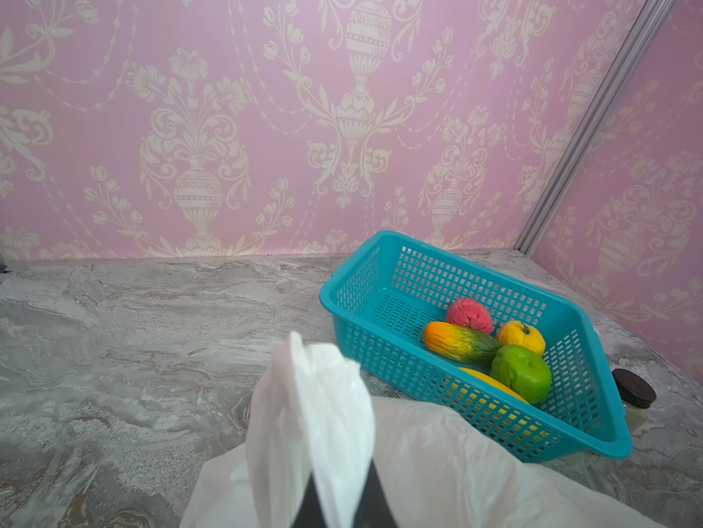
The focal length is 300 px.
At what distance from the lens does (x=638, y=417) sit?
1.161 feet

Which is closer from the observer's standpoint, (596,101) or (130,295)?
(130,295)

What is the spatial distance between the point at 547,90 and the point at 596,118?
168 mm

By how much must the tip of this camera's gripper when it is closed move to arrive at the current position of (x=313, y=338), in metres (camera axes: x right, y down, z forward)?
(-0.056, 0.059, 0.368)

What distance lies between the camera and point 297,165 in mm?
566

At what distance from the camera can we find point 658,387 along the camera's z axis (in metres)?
0.524

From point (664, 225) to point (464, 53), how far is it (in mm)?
540

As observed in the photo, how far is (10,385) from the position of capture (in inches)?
12.65

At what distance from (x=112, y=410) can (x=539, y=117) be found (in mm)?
927

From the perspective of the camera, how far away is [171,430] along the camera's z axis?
31.9 centimetres

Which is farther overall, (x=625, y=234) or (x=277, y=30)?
(x=625, y=234)

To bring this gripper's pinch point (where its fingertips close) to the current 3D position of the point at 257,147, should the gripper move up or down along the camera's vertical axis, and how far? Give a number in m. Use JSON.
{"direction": "up", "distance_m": 0.245}

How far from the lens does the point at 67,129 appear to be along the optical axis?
1.398 ft

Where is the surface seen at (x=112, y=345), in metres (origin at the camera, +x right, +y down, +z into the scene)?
(-0.316, 0.100, 0.384)

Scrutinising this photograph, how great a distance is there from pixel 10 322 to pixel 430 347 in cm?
58.3

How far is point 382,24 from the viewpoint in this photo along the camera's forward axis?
49.0cm

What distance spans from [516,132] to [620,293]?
431 mm

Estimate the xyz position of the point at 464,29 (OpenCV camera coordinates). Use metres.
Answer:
(0.205, -0.399, 0.537)

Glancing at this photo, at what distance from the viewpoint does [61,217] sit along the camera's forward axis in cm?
48.2

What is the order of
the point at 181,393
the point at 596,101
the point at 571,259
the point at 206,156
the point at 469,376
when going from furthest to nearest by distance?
the point at 571,259 > the point at 596,101 > the point at 206,156 > the point at 181,393 > the point at 469,376

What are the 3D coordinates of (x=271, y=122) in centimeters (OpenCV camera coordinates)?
(-14.1, -23.2, 51.3)

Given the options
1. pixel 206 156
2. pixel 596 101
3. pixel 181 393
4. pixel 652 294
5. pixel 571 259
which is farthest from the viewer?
pixel 571 259

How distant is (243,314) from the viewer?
472 millimetres

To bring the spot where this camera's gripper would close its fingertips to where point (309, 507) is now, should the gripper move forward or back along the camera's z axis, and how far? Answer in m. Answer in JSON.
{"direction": "back", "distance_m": 0.034}

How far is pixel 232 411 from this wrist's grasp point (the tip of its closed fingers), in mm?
311

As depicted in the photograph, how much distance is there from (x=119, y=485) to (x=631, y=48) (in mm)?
1108

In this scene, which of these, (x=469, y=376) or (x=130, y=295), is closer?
(x=469, y=376)
